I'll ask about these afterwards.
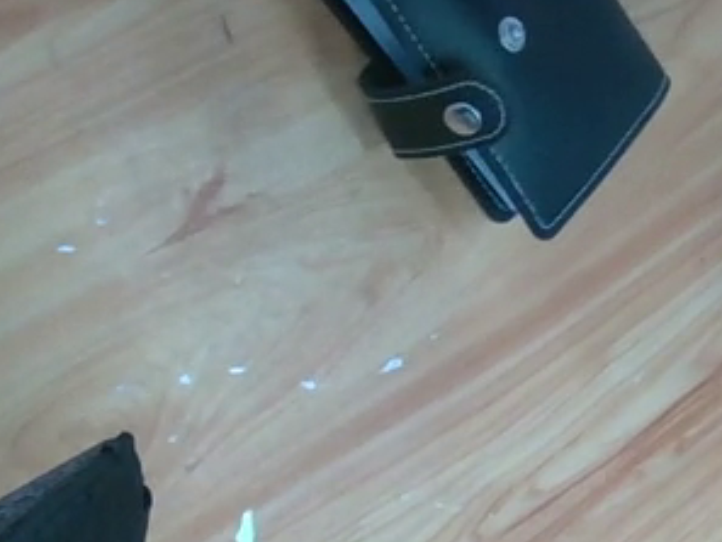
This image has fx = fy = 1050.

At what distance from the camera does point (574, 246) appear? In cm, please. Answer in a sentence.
The camera is 33.1 centimetres from point (574, 246).
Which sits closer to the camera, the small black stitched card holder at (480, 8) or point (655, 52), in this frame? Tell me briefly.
The small black stitched card holder at (480, 8), I think.
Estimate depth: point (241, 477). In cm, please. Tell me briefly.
29.0 centimetres from the camera.
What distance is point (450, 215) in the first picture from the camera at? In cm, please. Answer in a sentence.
The depth is 31.2 centimetres.
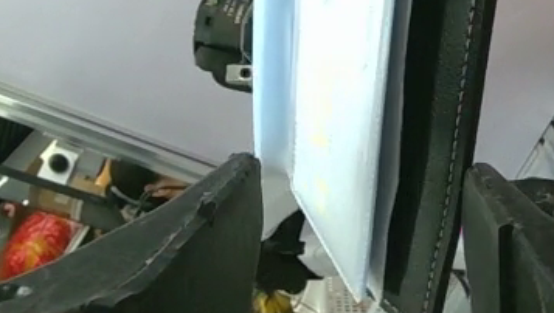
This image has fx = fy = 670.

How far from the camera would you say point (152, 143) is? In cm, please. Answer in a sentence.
The depth is 93.7 centimetres.
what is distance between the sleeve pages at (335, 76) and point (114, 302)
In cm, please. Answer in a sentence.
It's about 10.1 centimetres.
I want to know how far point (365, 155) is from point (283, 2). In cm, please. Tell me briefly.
Just about 6.1 centimetres.
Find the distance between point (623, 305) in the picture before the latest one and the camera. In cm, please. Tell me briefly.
Roughly 34.0 centimetres from the viewpoint.
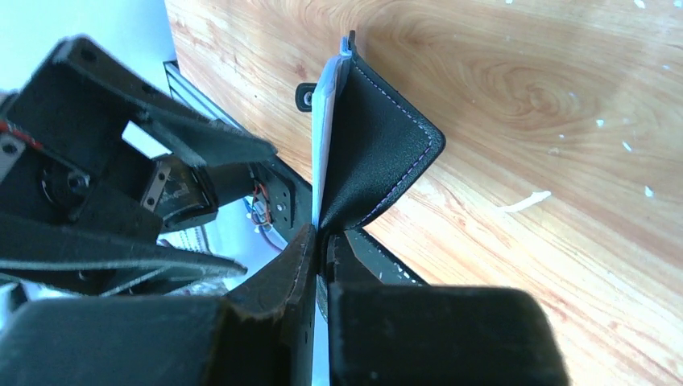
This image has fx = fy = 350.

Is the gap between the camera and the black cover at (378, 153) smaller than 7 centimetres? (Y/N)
N
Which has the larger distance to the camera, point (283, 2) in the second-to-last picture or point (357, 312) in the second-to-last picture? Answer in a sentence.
Point (357, 312) in the second-to-last picture is deeper.
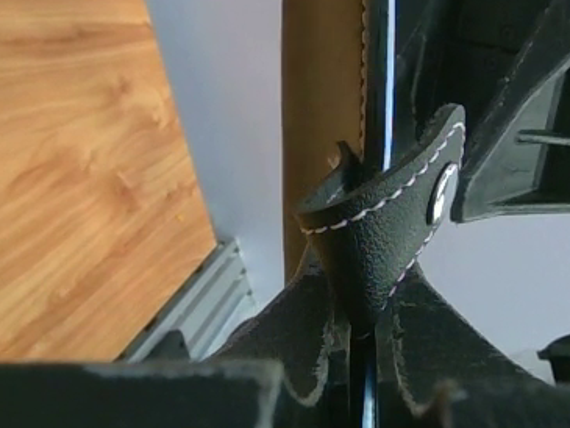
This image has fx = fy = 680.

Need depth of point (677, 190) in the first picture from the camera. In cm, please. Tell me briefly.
Approximately 34.7 centimetres.
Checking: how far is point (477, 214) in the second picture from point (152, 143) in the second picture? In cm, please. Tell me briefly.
roughly 85.1 centimetres
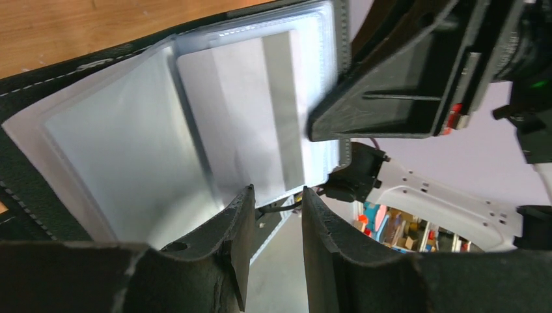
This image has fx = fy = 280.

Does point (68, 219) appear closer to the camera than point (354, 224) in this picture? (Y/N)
Y
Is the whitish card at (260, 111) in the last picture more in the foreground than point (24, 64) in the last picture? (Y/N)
Y
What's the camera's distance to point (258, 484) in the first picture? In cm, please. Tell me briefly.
29.2 centimetres.
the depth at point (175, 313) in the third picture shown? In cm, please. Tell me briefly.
Close to 3.3 centimetres.
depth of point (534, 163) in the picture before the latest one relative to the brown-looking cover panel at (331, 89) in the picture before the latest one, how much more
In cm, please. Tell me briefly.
9.9 centimetres, approximately.
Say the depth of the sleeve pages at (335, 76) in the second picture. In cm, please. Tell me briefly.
16.5 centimetres or so.
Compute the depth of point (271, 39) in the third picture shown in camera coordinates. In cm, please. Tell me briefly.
Maybe 31.9 centimetres.
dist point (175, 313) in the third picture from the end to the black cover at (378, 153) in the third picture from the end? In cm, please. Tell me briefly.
Somewhere around 9.9 centimetres.
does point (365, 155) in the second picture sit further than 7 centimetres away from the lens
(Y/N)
Y
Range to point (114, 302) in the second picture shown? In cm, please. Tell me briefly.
7.5 centimetres.
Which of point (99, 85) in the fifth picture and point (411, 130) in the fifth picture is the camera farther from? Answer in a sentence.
I'd go with point (411, 130) in the fifth picture.
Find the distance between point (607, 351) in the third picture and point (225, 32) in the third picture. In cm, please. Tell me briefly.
Best guess: 42.8 centimetres.
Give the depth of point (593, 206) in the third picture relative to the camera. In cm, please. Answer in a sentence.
The camera is 16.2 centimetres from point (593, 206) in the third picture.
